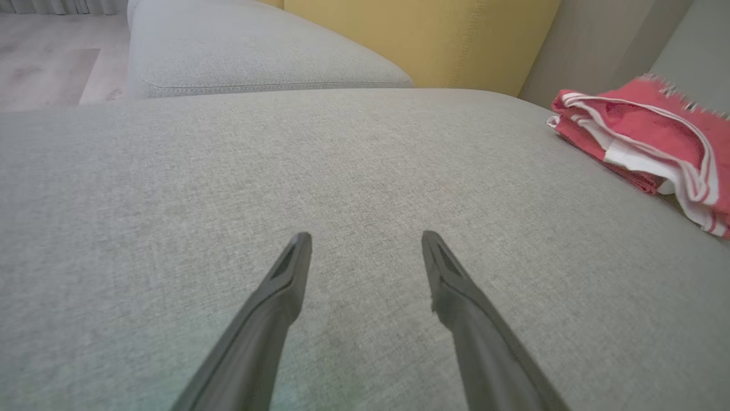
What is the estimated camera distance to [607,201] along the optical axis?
230mm

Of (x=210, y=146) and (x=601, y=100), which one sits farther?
(x=601, y=100)

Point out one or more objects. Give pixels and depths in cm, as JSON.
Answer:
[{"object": "garment", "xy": [645, 137], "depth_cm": 26.5}]

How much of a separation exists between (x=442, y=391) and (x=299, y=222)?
0.321 feet

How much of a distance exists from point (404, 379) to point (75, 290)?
12.8 centimetres

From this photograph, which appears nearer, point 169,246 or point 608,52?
point 169,246

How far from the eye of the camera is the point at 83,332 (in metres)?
0.09

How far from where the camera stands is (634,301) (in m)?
0.15

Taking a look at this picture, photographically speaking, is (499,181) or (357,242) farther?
(499,181)

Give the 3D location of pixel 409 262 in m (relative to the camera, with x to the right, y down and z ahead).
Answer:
(0.022, 0.022, 0.139)

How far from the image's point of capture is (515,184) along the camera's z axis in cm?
21.7

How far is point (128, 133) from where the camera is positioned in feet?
0.61

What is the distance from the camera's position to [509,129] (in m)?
0.32

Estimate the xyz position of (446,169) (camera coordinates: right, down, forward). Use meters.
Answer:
(0.061, -0.036, 0.210)

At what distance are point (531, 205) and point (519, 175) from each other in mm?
41

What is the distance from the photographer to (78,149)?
16.4 centimetres

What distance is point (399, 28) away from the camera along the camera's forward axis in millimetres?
704

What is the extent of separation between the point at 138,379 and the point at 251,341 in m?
0.05
